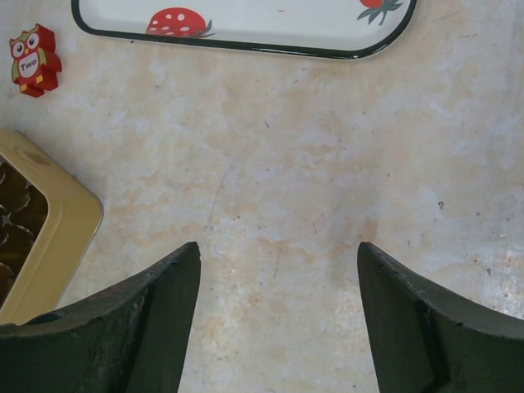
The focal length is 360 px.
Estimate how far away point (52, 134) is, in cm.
39.8
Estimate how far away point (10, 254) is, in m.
0.339
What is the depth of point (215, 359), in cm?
31.5
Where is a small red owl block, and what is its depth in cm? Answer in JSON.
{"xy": [36, 66], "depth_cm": 38.7}
